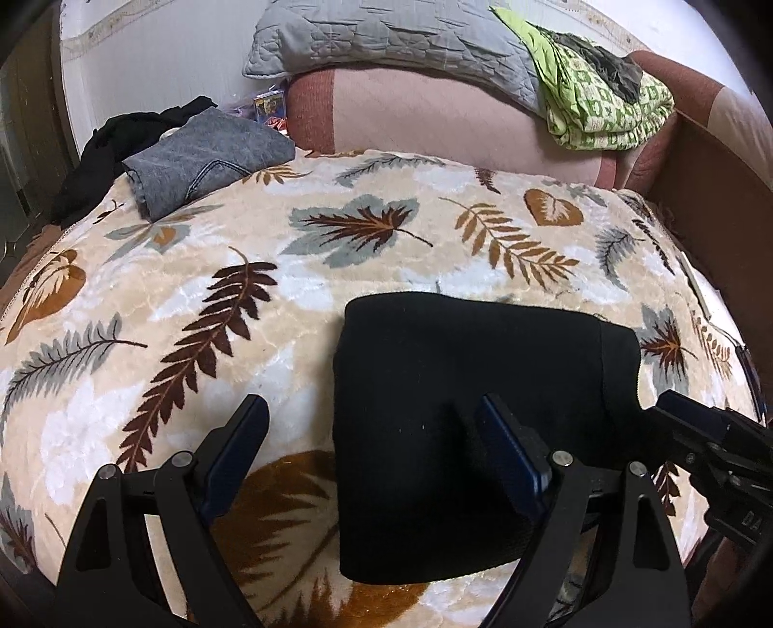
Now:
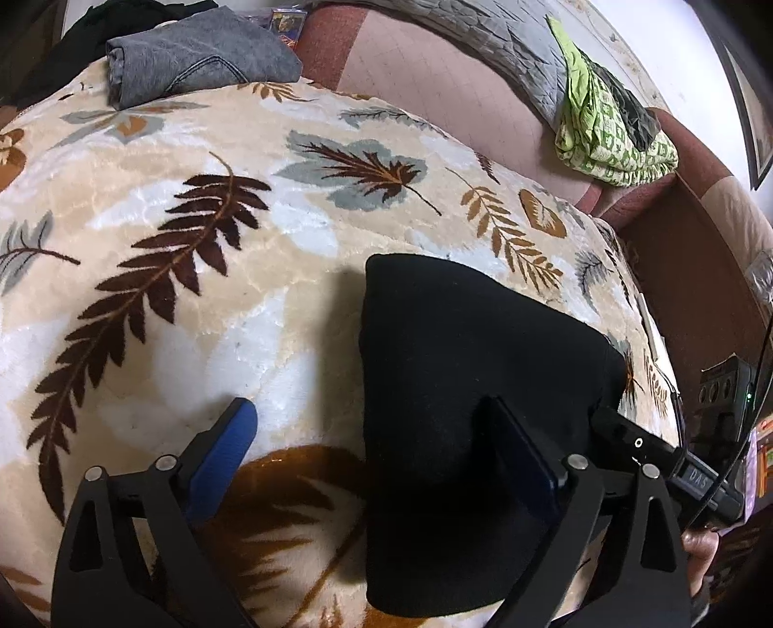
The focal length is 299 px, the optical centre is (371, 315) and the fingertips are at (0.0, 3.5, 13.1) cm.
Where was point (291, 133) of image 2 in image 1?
[293, 211]
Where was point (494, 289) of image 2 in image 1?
[453, 304]
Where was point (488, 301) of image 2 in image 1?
[445, 317]
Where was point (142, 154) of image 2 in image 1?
[178, 260]
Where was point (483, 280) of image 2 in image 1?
[439, 299]
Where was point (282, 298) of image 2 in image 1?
[291, 349]
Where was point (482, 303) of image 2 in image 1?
[435, 321]
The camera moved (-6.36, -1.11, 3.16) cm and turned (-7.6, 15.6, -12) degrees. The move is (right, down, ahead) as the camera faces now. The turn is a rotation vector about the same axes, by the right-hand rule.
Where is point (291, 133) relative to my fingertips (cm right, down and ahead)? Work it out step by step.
In image 1: (293, 211)
Lens distortion: too large to triangulate
Depth by eye ≈ 23.8 cm
Right of the camera ≈ -7.6 cm
Down from the camera ≈ -17.3 cm
Offset = (right, down, depth) - fingertips = (-7.6, -17.3, 23.8) - (0.0, 3.5, 13.1) = (-7.6, -20.8, 10.7) cm
Between the fingers? no
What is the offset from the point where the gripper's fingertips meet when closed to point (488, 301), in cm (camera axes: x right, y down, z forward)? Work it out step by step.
In image 1: (445, 317)
Lens distortion: small
Without the rotation = (445, 317) rotated by (7.6, -15.6, 12) degrees = (365, 284)
Disparity in x = 365 - 488 = -123 px
Pixels from centre = 365 - 371 = -6 px
Depth = (focal length * move right - pixels from centre * move ahead) / disparity = (299 * (-6.36) - (-6) * 3.16) / (-123) = (-1901.64 - (-18.96)) / (-123) = -1882.68 / (-123) = 15.3 cm
Right of the camera ≈ 6.3 cm
Down from the camera ≈ -0.8 cm
Offset = (right, down, depth) - fingertips = (6.3, -0.8, 15.3) - (0.0, 3.5, 13.1) = (6.3, -4.3, 2.2) cm
Between the fingers? no
